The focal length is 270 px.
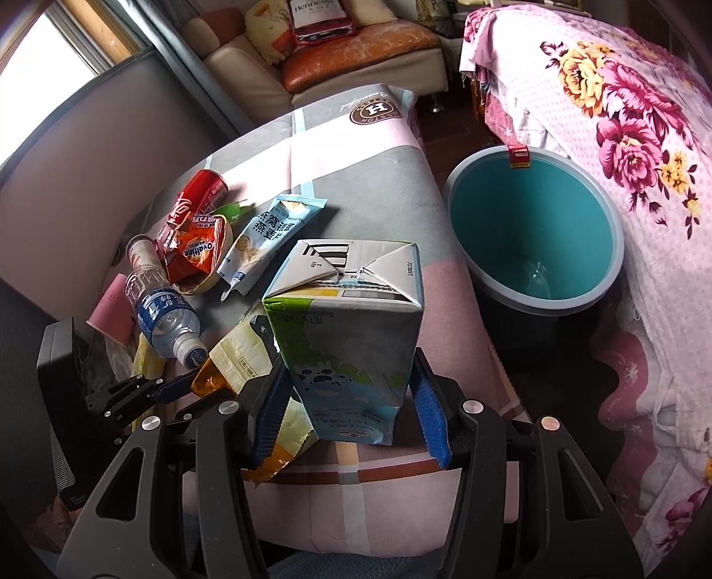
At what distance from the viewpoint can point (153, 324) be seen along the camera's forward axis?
210mm

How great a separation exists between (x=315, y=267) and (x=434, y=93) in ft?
4.15

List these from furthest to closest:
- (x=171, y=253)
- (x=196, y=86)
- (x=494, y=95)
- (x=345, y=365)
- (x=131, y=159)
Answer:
(x=196, y=86), (x=131, y=159), (x=494, y=95), (x=171, y=253), (x=345, y=365)

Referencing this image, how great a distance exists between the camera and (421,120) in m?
1.03

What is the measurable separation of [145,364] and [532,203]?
562mm

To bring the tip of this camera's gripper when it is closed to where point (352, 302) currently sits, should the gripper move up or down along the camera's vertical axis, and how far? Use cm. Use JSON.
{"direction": "up", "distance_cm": 3.2}

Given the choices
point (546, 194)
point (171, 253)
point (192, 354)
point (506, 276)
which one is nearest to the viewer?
point (192, 354)

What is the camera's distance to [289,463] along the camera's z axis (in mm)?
174

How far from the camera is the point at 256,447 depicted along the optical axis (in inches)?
2.63

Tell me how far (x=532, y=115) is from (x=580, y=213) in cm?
25.6

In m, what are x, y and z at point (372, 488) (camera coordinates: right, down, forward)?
(0.014, 0.138, 0.150)

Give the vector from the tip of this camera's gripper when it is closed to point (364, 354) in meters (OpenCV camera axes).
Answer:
(0.003, -0.013, -0.034)

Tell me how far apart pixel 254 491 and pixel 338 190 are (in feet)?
0.99

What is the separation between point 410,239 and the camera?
0.727 feet

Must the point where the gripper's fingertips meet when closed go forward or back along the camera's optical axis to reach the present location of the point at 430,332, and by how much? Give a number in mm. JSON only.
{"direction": "forward", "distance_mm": 56}

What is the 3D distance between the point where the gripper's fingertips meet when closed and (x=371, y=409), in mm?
24

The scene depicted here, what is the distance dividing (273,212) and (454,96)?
1.27 metres

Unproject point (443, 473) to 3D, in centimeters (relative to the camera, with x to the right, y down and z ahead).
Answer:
(6.0, 12.1, 14.0)

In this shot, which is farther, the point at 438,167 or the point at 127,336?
the point at 438,167

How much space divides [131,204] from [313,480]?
0.77m

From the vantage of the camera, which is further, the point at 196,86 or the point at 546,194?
the point at 196,86

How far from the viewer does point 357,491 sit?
152 mm

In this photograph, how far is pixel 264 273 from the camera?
0.26 metres

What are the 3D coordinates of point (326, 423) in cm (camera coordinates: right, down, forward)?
(-1.4, 7.3, 13.4)

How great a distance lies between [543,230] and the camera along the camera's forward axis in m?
0.36

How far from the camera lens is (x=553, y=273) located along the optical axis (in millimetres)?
392
